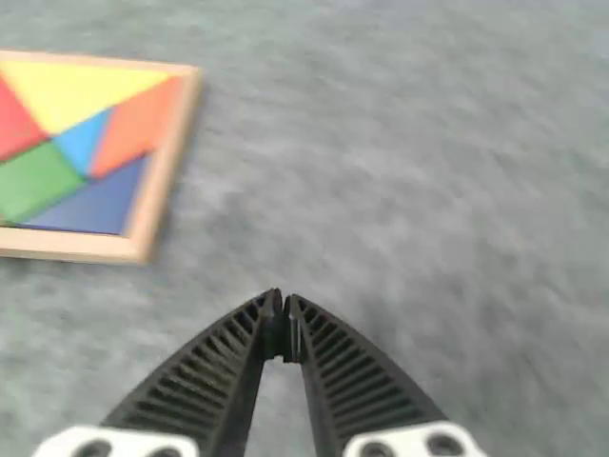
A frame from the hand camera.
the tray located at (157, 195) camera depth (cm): 19.3
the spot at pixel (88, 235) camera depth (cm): 18.6
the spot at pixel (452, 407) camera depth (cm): 16.2
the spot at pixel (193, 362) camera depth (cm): 9.4
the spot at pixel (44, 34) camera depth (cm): 25.0
